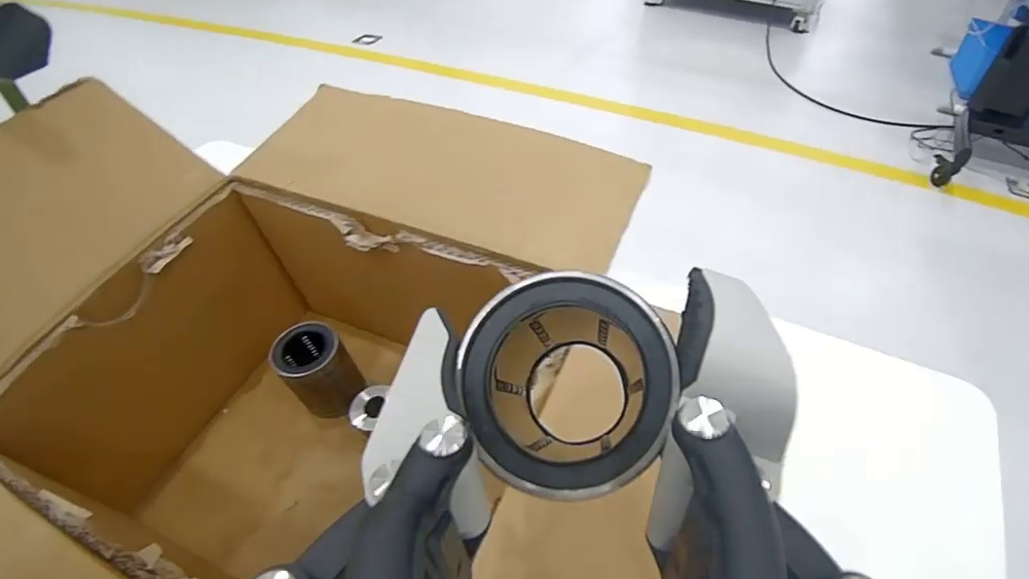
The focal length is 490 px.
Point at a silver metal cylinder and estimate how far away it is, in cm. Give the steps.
Pixel: (308, 356)
Edge pixels: (293, 392), (344, 348)
Size in pixels = sqrt((344 - 293)^2 + (392 - 348)^2) = 67 px
Actual size ≈ 4.8 cm
Depth = focal length * actual size / size in pixels = 490 * 4.8 / 67 = 35.1 cm
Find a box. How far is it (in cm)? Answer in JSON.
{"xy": [125, 285], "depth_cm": 31.0}
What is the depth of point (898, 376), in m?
0.45
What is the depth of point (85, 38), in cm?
247.4
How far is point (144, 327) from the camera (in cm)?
32.8
